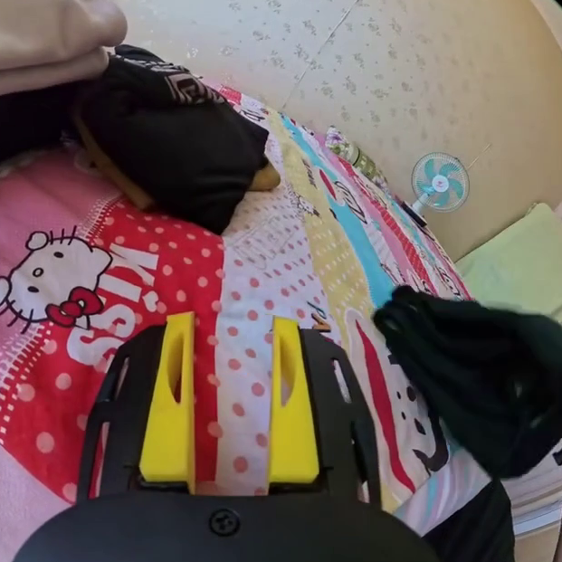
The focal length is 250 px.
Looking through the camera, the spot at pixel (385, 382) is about 25 cm away.
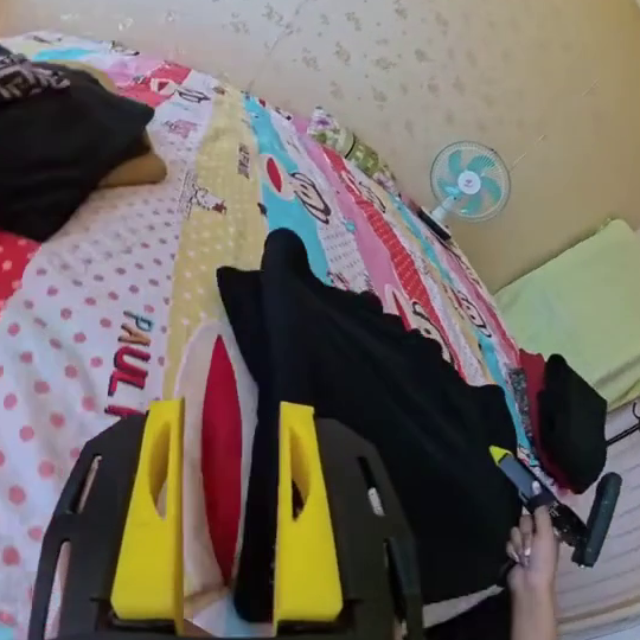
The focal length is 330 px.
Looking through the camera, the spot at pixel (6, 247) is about 19 cm away.
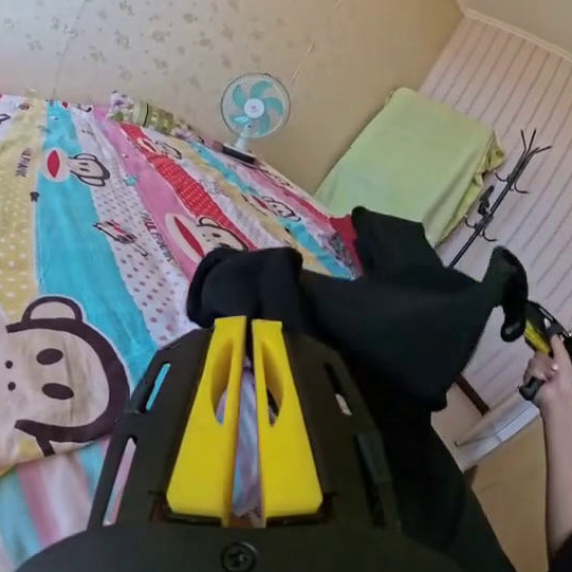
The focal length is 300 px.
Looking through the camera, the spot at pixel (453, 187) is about 199 cm away.
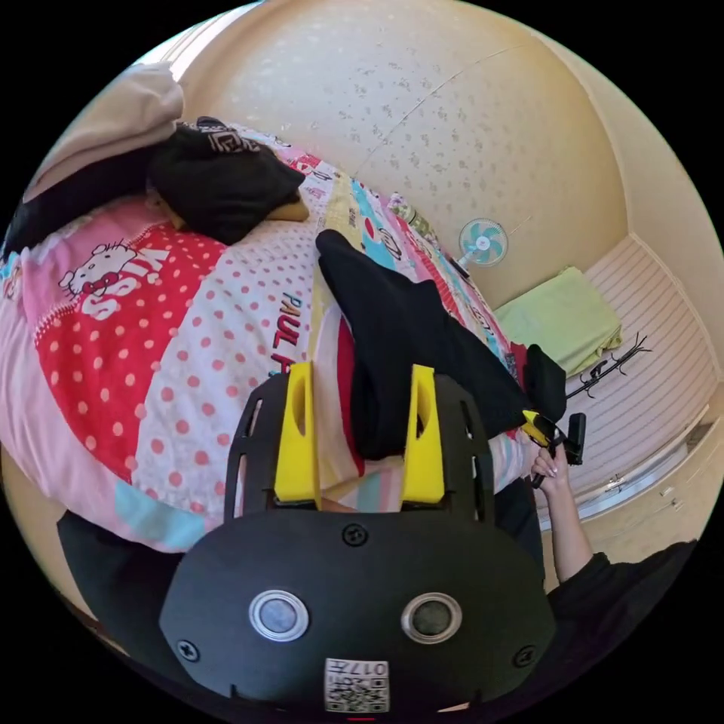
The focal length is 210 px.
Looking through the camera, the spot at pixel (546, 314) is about 178 cm away.
